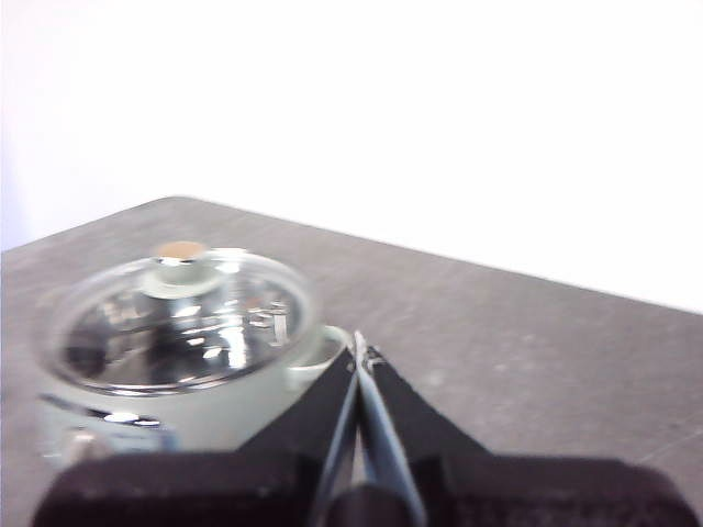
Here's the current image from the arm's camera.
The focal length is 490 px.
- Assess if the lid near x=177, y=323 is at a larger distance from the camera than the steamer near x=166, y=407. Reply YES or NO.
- YES.
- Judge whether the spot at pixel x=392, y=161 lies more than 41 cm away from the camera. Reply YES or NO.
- YES.
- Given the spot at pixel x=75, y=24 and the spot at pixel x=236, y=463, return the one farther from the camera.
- The spot at pixel x=75, y=24.
